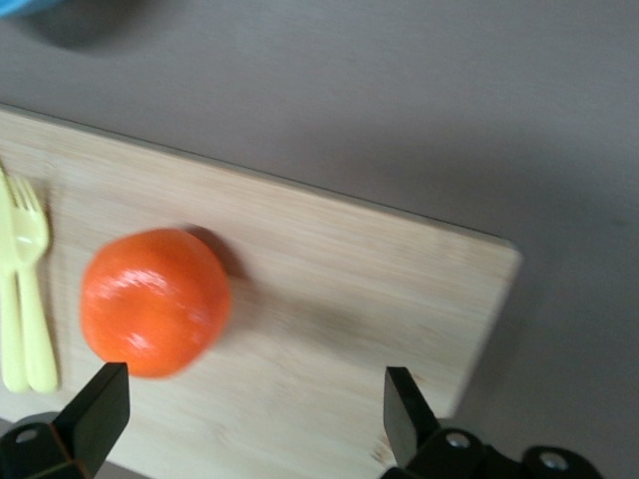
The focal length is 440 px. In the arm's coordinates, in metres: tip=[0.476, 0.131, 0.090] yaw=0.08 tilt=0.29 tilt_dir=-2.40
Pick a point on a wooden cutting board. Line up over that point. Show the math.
Wooden cutting board: at (348, 301)
Where the gripper would land: (300, 297)
Gap right in the image ≈ 0.026 m
Gap up in the image ≈ 0.000 m
Image right, in the arm's axes = (cos(yaw), sin(yaw)) = (cos(0.08), sin(0.08)) = (0.997, 0.080)
Image up, in the arm's axes = (-sin(yaw), cos(yaw)) = (-0.080, 0.997)
Move = gap right × image right + gap up × image up = 0.026 × (0.997, 0.080) + 0.000 × (-0.080, 0.997) = (0.026, 0.002) m
Target = tip + move = (0.476, 0.131) + (0.026, 0.002) = (0.502, 0.133) m
Distance to move = √(0.026² + 0.002²) = 0.026 m
Lined up before the move (within 0.02 m)? 0.026 ≥ 0.02, so no
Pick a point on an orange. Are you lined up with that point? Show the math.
Orange: at (154, 303)
Where the gripper would land: (300, 297)
Gap right in the image ≈ -0.058 m
Gap up in the image ≈ 0.018 m
Image right, in the arm's axes = (cos(yaw), sin(yaw)) = (cos(0.08), sin(0.08)) = (0.997, 0.080)
Image up, in the arm's axes = (-sin(yaw), cos(yaw)) = (-0.080, 0.997)
Move = gap right × image right + gap up × image up = -0.058 × (0.997, 0.080) + 0.018 × (-0.080, 0.997) = (-0.059, 0.013) m
Target = tip + move = (0.476, 0.131) + (-0.059, 0.013) = (0.417, 0.144) m
Distance to move = √((-0.059)² + 0.013²) = 0.060 m
Lined up (within 0.02 m)? 0.060 ≥ 0.02, so no
